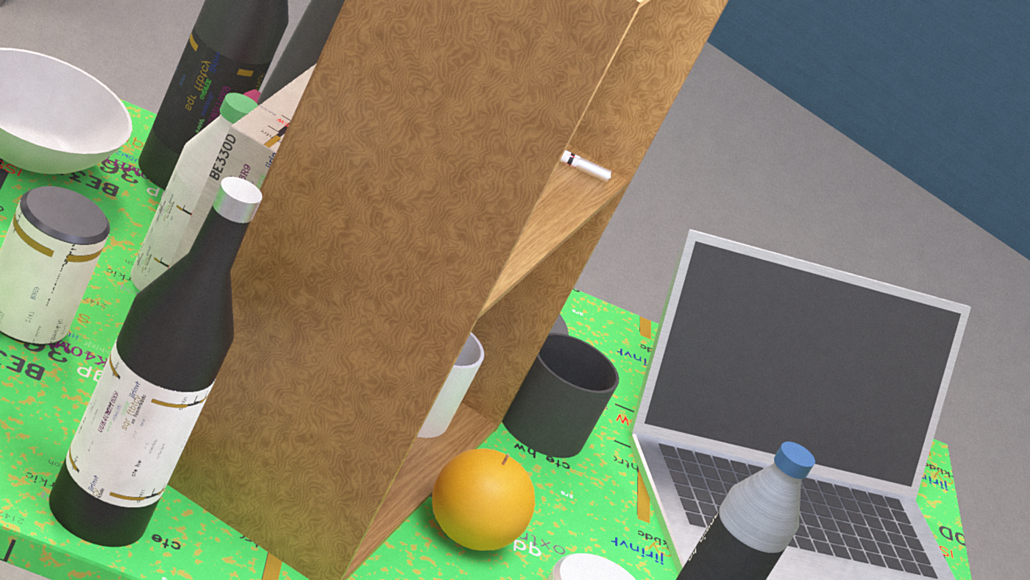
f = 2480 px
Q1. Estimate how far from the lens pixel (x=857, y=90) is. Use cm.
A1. Seen from the camera, pixel (x=857, y=90) lies at a depth of 541 cm.

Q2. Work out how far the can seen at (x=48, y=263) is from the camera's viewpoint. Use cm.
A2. The can seen at (x=48, y=263) is at a depth of 194 cm.

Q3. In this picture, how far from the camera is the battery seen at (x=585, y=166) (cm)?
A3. Relative to the camera, the battery seen at (x=585, y=166) sits at a depth of 201 cm.

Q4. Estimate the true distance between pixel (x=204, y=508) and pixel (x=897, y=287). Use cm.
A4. Measured in 3D, the distance from pixel (x=204, y=508) to pixel (x=897, y=287) is 75 cm.

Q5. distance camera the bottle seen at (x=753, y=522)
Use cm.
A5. The bottle seen at (x=753, y=522) is at a depth of 197 cm.

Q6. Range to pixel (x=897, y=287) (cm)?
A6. The image puts pixel (x=897, y=287) at a depth of 233 cm.

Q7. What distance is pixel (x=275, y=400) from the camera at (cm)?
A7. Pixel (x=275, y=400) lies at roughly 185 cm from the camera.

